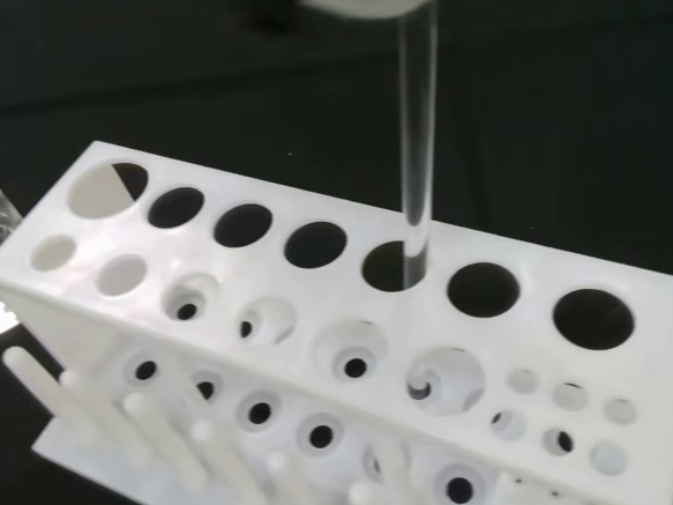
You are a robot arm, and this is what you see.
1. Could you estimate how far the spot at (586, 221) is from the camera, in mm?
~329 millimeters.
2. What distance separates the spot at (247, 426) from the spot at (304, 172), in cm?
~14.9 centimeters.
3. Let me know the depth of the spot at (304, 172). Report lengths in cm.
~38.2 centimeters.
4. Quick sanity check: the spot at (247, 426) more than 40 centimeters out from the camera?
Nope.
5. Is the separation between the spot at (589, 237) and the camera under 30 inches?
Yep.
